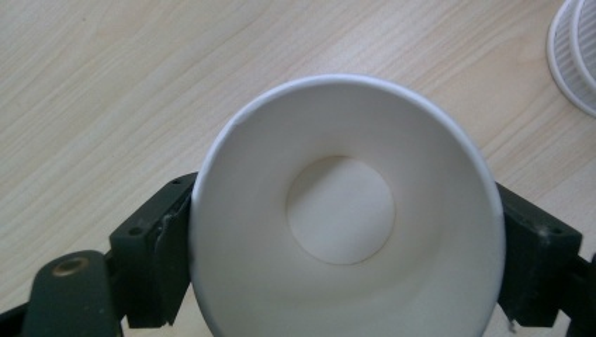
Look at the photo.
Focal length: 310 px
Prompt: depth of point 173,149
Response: about 17.4 centimeters

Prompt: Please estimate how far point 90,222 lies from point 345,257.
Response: about 14.8 centimeters

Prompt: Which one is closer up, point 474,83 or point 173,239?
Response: point 173,239

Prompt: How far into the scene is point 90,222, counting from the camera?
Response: about 17.8 centimeters

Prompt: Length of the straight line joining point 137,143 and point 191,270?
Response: about 12.5 centimeters

